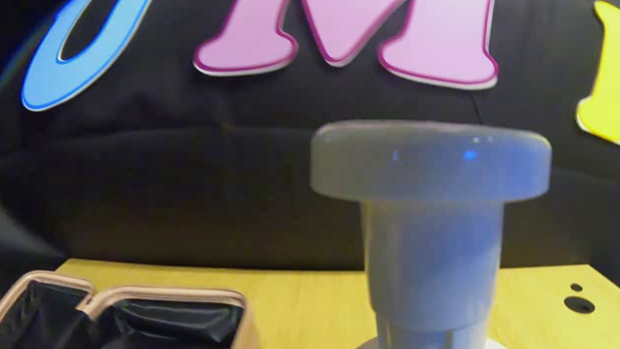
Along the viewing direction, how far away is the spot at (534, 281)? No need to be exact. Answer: 408 mm
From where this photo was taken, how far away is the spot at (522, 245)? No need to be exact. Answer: 428 mm
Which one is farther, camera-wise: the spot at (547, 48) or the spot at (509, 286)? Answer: the spot at (509, 286)
